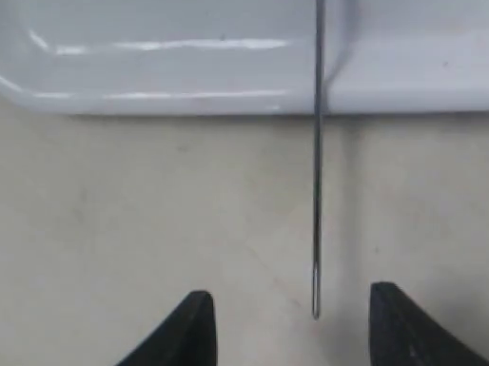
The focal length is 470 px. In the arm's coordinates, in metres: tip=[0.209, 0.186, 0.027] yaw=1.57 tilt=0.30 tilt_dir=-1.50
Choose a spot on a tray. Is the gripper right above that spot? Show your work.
Tray: pixel (174, 72)
Spot straight below the gripper: (324, 259)
Offset right in the image ≈ -0.048 m
Offset up in the image ≈ 0.057 m
Image right, in the arm's axes = (cos(yaw), sin(yaw)) = (cos(1.57), sin(1.57)) = (0.001, 1.000)
Image up, in the arm's axes = (-sin(yaw), cos(yaw)) = (-1.000, 0.001)
Move = offset right × image right + offset up × image up = -0.048 × (0.001, 1.000) + 0.057 × (-1.000, 0.001) = (-0.057, -0.048) m
Goal = tip + move = (0.209, 0.186) + (-0.057, -0.048) = (0.152, 0.138) m
Distance to move = √((-0.057)² + (-0.048)²) = 0.075 m
Lined up (within 0.02 m)? 0.075 ≥ 0.02, so no
